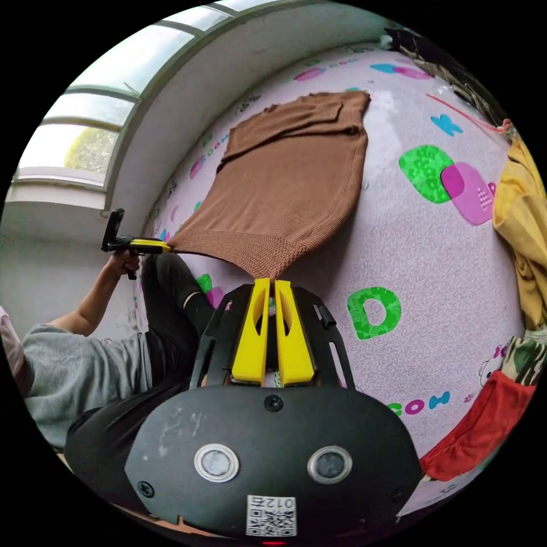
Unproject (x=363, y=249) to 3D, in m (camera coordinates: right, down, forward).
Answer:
(0.171, -0.054, 0.277)

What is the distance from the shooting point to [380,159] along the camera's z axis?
0.826 ft

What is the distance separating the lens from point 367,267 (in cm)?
27.1

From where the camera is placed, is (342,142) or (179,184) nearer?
(342,142)

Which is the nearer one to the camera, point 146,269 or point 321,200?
point 321,200

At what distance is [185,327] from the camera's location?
48.1cm

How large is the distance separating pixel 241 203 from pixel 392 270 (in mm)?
420

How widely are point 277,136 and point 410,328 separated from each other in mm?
612

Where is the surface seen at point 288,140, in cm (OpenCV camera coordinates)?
(4.2, -41.2, 37.4)

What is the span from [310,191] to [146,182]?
1335mm

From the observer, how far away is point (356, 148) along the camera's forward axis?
0.897ft

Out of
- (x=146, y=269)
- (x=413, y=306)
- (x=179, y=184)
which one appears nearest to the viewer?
(x=413, y=306)

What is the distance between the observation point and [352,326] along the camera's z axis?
272mm

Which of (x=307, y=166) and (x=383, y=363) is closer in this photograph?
(x=383, y=363)

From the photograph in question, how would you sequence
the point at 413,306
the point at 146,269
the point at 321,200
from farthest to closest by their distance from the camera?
the point at 146,269, the point at 321,200, the point at 413,306

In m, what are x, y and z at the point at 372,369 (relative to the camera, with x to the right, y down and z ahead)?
(0.190, 0.177, 0.247)

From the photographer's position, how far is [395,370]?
223 millimetres

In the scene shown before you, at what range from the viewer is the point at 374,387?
0.800 feet

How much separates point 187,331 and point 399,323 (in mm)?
583

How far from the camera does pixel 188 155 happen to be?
82.6 cm

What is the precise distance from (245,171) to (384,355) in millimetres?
628

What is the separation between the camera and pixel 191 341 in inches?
18.43

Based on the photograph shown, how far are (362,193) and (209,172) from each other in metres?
0.669
